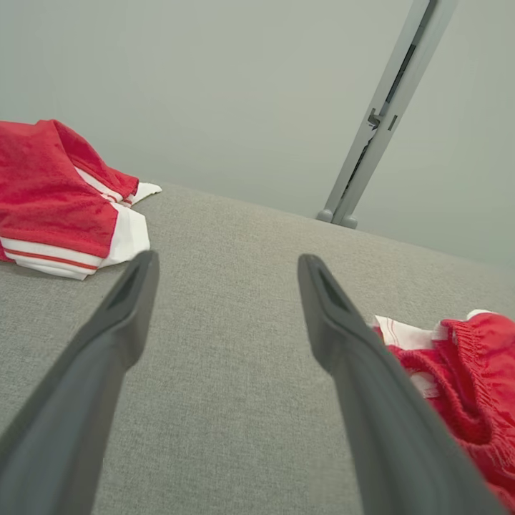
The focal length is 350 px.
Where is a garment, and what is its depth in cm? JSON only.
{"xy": [43, 201], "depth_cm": 28.2}
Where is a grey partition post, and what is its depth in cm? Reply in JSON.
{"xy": [415, 33], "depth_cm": 69.3}
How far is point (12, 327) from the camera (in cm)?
24.9
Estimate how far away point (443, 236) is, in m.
0.92
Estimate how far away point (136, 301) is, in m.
0.08
